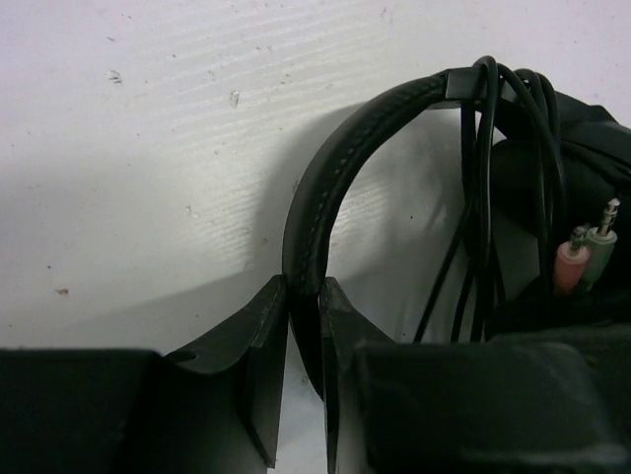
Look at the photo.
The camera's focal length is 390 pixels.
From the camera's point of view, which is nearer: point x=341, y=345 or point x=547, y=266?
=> Point x=341, y=345 is in front.
